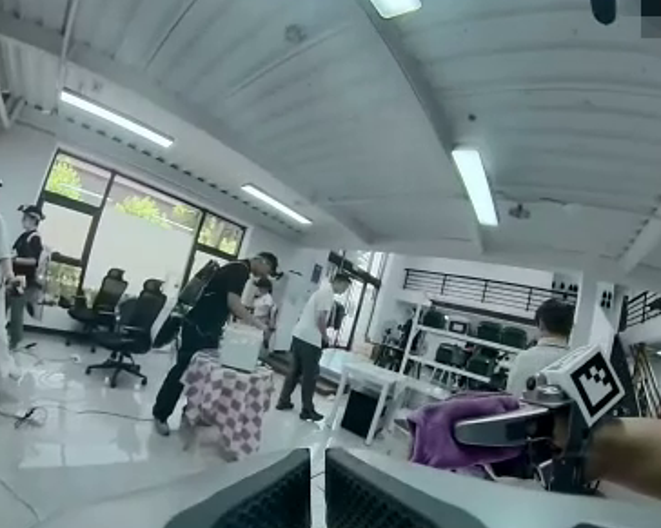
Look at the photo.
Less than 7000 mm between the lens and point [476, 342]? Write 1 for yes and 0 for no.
1
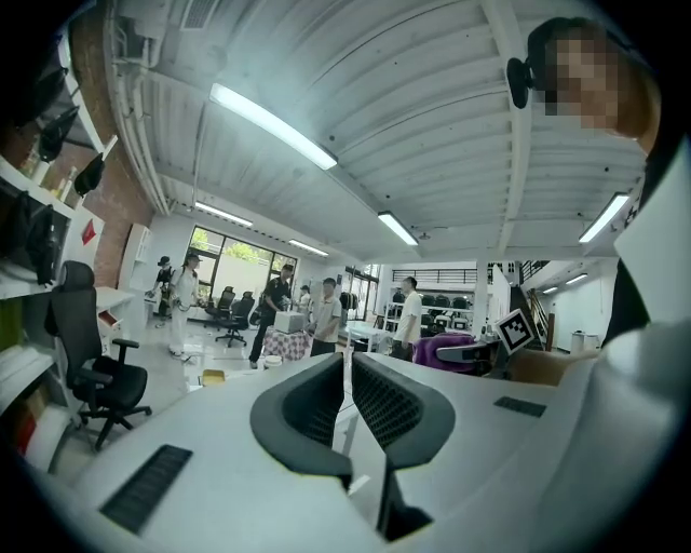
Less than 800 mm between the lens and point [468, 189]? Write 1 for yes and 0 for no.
0
